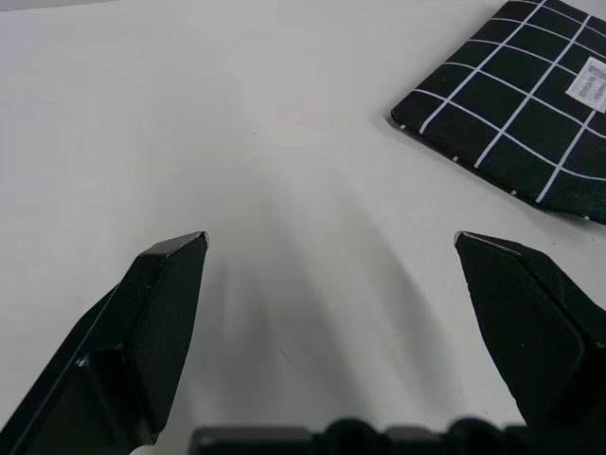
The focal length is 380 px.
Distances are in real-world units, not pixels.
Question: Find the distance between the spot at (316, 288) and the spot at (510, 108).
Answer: Roughly 0.163 m.

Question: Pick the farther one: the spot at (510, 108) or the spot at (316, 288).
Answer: The spot at (510, 108).

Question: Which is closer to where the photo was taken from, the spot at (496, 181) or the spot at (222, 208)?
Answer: The spot at (222, 208).

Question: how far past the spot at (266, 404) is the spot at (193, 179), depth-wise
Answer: Roughly 0.051 m.

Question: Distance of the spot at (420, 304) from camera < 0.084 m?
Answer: No.

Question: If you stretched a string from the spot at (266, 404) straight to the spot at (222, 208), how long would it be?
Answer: Roughly 0.084 m.

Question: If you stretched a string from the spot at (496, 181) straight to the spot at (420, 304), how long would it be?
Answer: Roughly 0.089 m.

